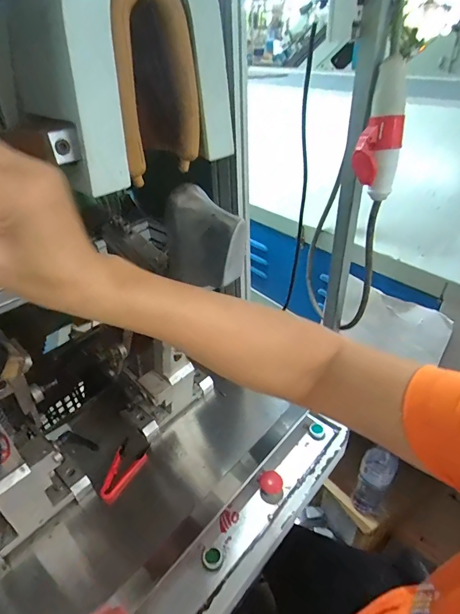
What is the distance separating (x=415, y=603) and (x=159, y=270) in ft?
1.49

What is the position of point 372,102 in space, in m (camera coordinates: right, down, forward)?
(0.230, -0.329, 0.605)

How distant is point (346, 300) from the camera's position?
886mm

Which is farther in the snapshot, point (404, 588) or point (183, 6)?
point (404, 588)

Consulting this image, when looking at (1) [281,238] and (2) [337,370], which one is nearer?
(2) [337,370]

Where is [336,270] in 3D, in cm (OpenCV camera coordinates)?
(22.9, -7.8, 80.4)

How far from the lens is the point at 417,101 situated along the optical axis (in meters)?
0.87

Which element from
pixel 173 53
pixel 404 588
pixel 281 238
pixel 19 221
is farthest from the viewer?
pixel 281 238

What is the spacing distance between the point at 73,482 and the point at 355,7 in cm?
86.4

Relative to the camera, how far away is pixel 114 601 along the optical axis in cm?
61.6

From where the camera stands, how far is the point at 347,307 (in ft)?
2.93

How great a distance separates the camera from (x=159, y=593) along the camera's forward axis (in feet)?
1.71

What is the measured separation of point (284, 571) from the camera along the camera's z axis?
2.608 feet

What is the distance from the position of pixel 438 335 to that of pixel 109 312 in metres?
0.73

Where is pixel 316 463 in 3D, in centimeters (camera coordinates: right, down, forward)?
(15.3, 27.7, 66.3)

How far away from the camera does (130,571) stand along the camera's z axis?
819mm

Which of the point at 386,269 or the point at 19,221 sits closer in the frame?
the point at 19,221

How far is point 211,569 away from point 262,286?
0.80 m

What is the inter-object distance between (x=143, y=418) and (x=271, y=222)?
0.61 meters

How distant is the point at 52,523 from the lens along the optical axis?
1.988 ft

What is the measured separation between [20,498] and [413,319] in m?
0.80

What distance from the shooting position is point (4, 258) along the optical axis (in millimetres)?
204

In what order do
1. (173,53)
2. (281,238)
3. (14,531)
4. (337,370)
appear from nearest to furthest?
(337,370) → (173,53) → (14,531) → (281,238)
